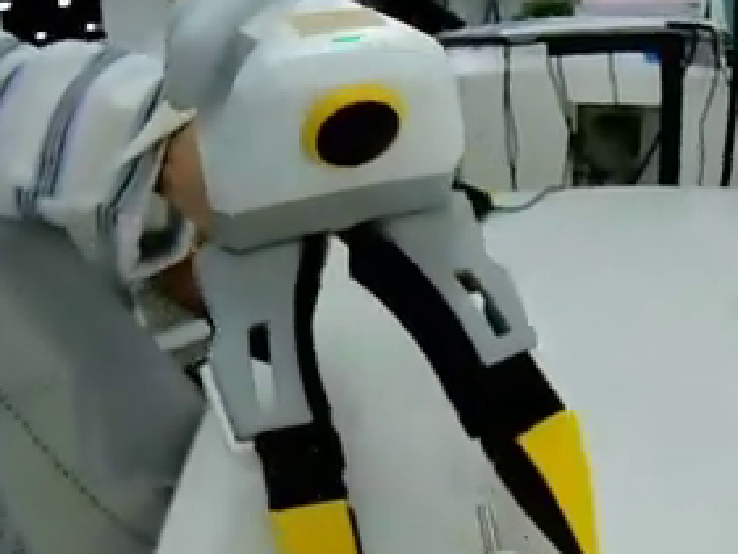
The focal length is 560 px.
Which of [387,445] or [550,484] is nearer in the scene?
[550,484]

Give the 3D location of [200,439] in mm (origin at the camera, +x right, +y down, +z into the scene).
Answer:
(-87, 77, 265)

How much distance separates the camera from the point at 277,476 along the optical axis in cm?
13.8

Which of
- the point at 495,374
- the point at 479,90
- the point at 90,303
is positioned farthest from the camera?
the point at 479,90

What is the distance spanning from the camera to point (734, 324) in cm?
27.4

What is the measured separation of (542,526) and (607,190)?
1.421 ft

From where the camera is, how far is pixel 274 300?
0.161 metres

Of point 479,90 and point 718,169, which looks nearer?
point 718,169

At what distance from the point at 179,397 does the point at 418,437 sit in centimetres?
13.7

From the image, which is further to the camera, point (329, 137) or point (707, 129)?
point (707, 129)

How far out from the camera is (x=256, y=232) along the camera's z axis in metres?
0.161

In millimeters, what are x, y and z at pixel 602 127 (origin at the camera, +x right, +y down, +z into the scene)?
(962, -695, 2221)

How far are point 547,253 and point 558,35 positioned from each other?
0.269 meters

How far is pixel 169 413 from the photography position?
276mm

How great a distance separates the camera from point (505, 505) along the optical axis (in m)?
0.192

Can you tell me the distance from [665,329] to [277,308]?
226mm

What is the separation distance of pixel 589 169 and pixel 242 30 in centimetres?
244.7

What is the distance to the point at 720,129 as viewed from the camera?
1634 mm

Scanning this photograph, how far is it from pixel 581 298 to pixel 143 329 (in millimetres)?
257

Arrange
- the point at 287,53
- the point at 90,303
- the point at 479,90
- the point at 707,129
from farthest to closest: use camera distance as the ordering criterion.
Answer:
1. the point at 479,90
2. the point at 707,129
3. the point at 90,303
4. the point at 287,53

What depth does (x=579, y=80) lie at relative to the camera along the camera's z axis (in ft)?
5.747

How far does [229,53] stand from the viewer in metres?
0.138

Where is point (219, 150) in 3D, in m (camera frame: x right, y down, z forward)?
(-0.040, -0.035, 0.143)
